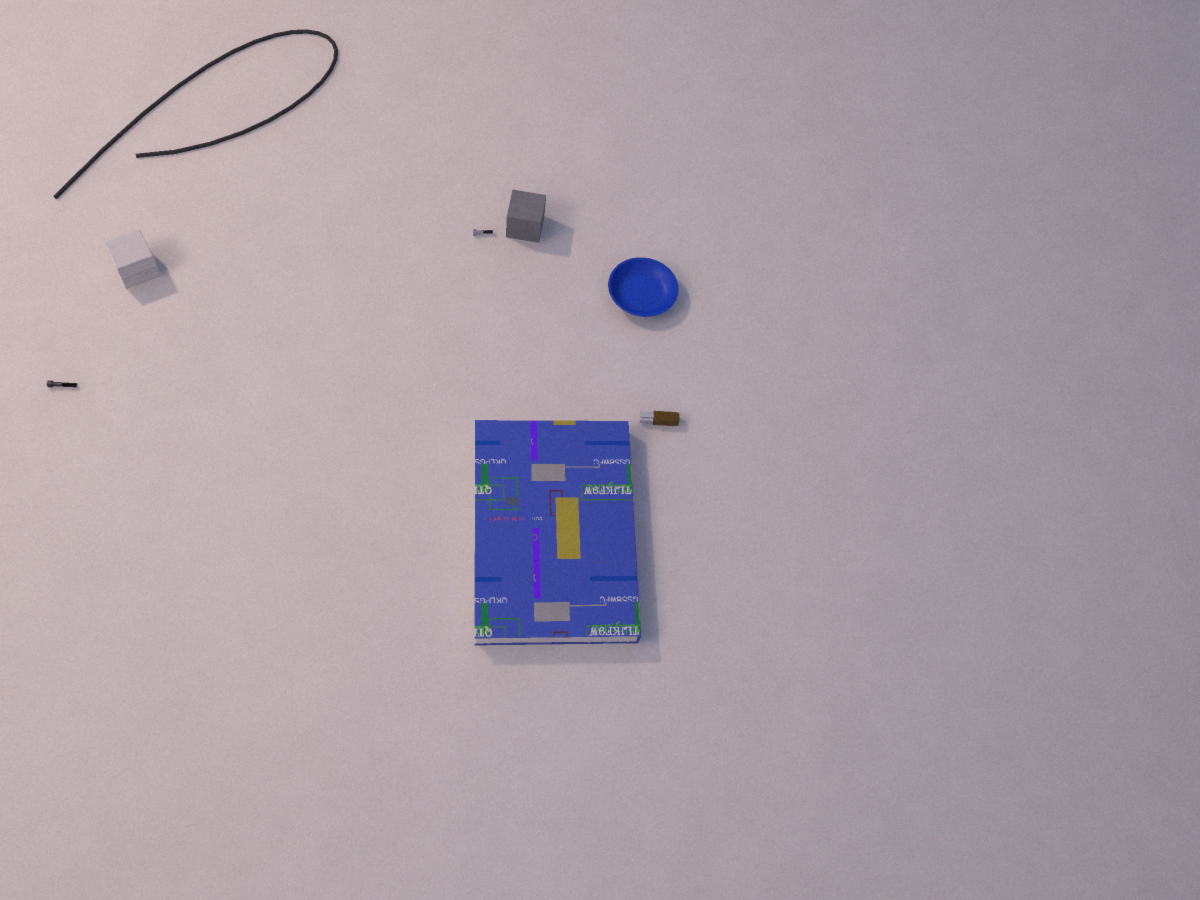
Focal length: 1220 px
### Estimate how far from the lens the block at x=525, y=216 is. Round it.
The block at x=525, y=216 appears at a camera distance of 1.4 metres.

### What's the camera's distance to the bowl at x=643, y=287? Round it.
In this image, the depth of the bowl at x=643, y=287 is roughly 1.5 metres.

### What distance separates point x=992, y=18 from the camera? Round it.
The distance between the lens and point x=992, y=18 is 1.7 metres.

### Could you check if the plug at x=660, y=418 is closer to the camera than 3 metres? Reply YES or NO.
YES.

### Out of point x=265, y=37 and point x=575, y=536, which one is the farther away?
Of point x=265, y=37 and point x=575, y=536, the camera is farther from point x=265, y=37.

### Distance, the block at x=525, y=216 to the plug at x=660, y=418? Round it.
The actual distance between the block at x=525, y=216 and the plug at x=660, y=418 is close to 0.3 metres.

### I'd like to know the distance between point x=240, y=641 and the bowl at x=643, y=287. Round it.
The distance from point x=240, y=641 to the bowl at x=643, y=287 is 0.6 metres.

